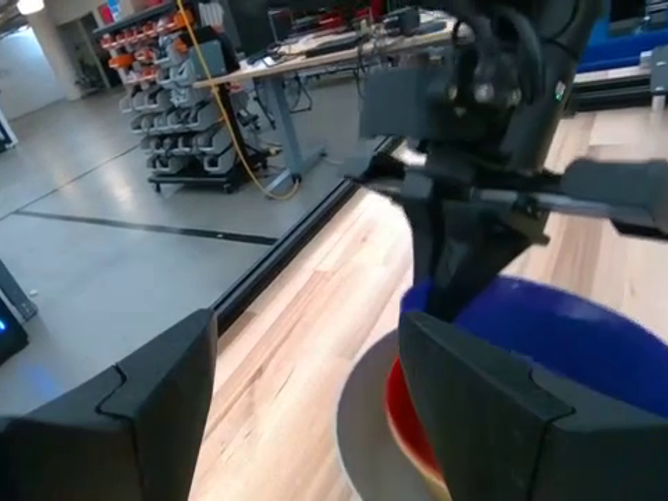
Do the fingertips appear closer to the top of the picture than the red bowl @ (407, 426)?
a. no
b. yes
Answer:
b
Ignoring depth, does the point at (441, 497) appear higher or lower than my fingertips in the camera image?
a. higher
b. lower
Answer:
b
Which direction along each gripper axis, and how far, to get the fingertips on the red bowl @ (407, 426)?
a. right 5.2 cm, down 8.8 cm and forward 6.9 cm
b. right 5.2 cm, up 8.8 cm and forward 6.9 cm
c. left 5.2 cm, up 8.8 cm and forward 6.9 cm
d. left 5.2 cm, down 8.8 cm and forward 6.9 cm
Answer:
a
